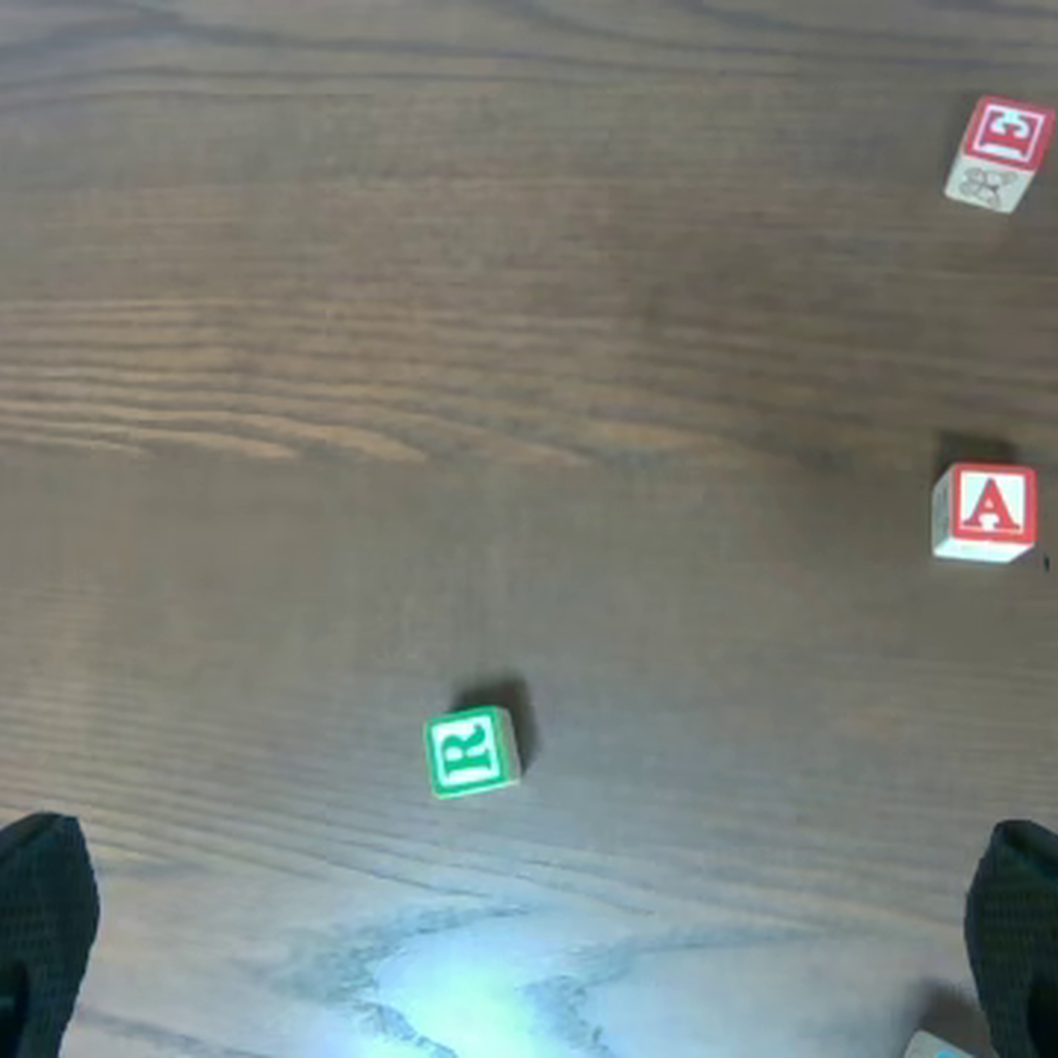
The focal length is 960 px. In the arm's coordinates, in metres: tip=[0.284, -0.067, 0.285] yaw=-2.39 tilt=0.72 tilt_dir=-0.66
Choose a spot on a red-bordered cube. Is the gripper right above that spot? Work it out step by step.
Red-bordered cube: pixel (988, 489)
Where the gripper would land: (623, 800)
Error right in the image ≈ 0.139 m
Error up in the image ≈ 0.112 m
Image right, in the arm's axes = (cos(yaw), sin(yaw)) = (cos(-2.39), sin(-2.39)) = (-0.731, -0.683)
Image up, in the arm's axes = (-sin(yaw), cos(yaw)) = (0.683, -0.731)
Move = error right * image right + error up * image up = 0.139 * (-0.731, -0.683) + 0.112 * (0.683, -0.731) = (-0.025, -0.177) m
Target = tip + move = (0.284, -0.067) + (-0.025, -0.177) = (0.259, -0.244) m
Length of the move = sqrt((-0.025)^2 + (-0.177)^2) = 0.179 m
Lined up (within 0.02 m)? 0.179 >= 0.02, so no
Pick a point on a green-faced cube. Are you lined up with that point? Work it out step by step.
Green-faced cube: pixel (471, 750)
Where the gripper would land: (623, 800)
Error right in the image ≈ -0.056 m
Error up in the image ≈ 0.018 m
Image right, in the arm's axes = (cos(yaw), sin(yaw)) = (cos(-2.39), sin(-2.39)) = (-0.731, -0.683)
Image up, in the arm's axes = (-sin(yaw), cos(yaw)) = (0.683, -0.731)
Move = error right * image right + error up * image up = -0.056 * (-0.731, -0.683) + 0.018 * (0.683, -0.731) = (0.053, 0.025) m
Target = tip + move = (0.284, -0.067) + (0.053, 0.025) = (0.337, -0.042) m
Length of the move = sqrt(0.053^2 + 0.025^2) = 0.059 m
Lined up (within 0.02 m)? 0.059 >= 0.02, so no
